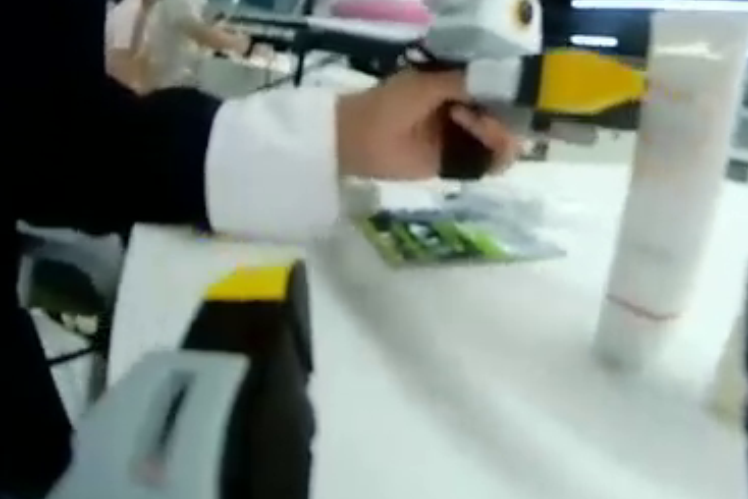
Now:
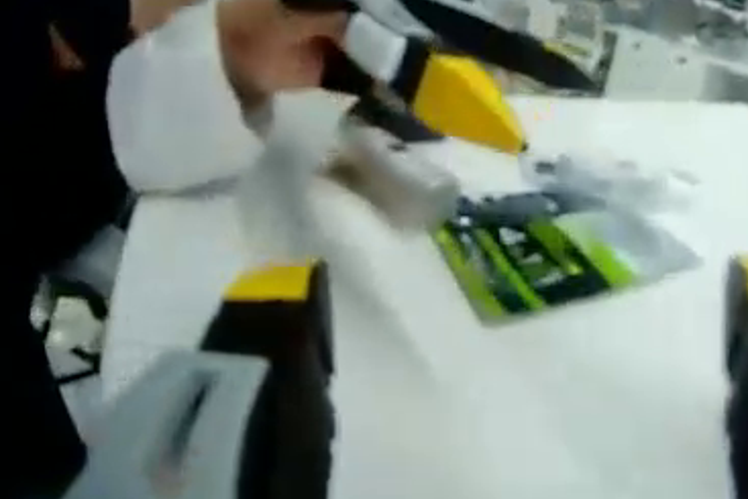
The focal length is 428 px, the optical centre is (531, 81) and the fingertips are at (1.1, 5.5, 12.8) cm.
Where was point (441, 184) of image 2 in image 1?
[366, 187]
